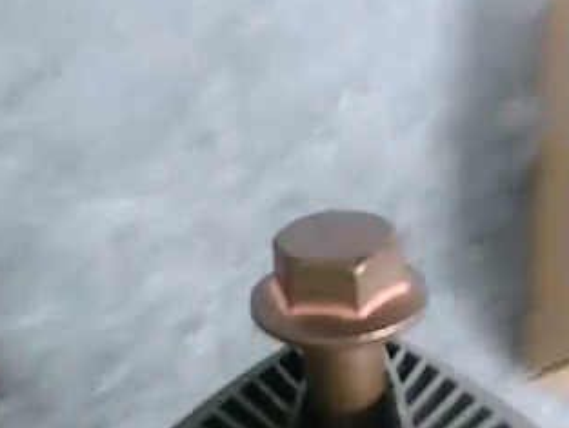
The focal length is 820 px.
quick q: the spot at <455, 241> under 19 centimeters from the cam?
Answer:
No.
Distance to the spot at <373, 91> exceeds distance to the copper bolt seen at <342, 317> by how much? Write 'none' for anything that's not in the picture.
Answer:
16.0 centimeters.
Can you see the can?
Answer:
No.
